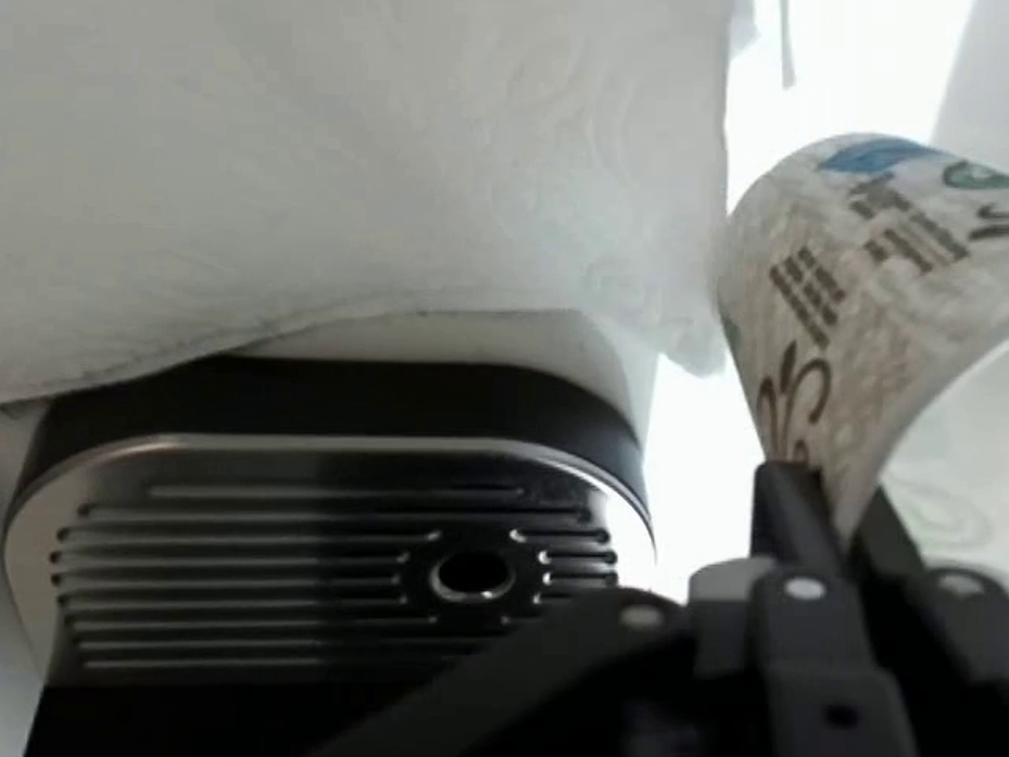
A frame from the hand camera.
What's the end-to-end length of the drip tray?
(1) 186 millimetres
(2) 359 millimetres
(1) 186 millimetres
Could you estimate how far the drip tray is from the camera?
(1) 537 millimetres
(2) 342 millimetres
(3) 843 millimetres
(2) 342 millimetres
